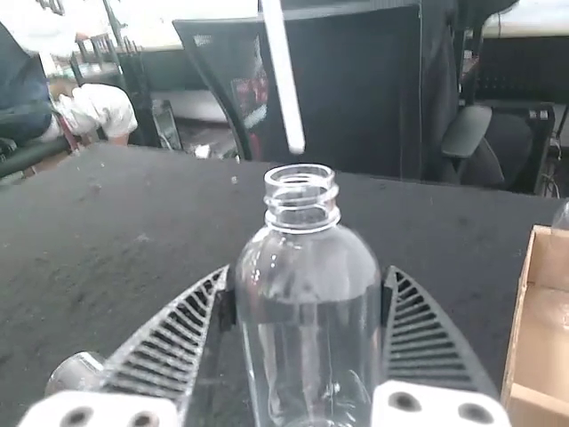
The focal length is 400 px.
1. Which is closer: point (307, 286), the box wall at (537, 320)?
Point (307, 286).
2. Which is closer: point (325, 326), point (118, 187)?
Point (325, 326).
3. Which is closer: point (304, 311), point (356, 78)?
Point (304, 311).
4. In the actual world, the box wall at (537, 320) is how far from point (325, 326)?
25.5 centimetres.
